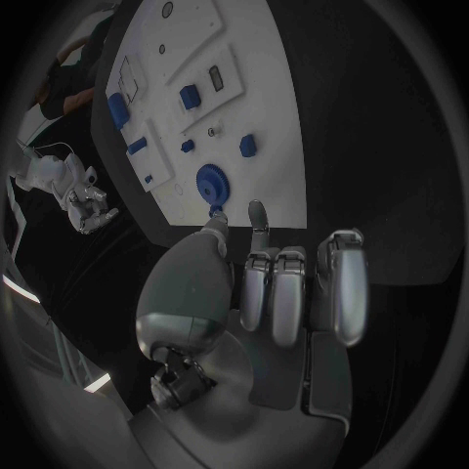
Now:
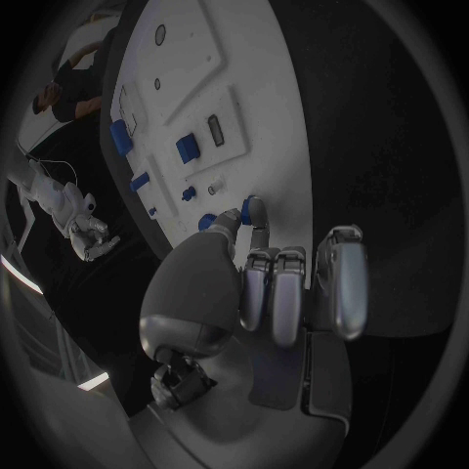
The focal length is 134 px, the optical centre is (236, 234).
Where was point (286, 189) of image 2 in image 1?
[278, 120]
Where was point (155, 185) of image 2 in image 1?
[153, 147]
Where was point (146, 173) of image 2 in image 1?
[143, 137]
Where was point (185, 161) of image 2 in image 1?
[187, 107]
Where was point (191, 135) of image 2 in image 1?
[193, 85]
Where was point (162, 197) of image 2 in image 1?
[159, 159]
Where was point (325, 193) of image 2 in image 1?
[312, 122]
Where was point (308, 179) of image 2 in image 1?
[295, 109]
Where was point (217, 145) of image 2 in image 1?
[217, 90]
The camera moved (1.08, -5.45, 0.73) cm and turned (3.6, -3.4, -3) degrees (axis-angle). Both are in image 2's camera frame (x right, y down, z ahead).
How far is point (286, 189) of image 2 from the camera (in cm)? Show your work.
Match in image 1: (278, 120)
Lens distortion: too large to triangulate
Depth by eye ≈ 11.7 cm
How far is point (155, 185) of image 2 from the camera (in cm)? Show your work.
Match in image 1: (153, 147)
Lens distortion: too large to triangulate
Depth by eye ≈ 22.1 cm
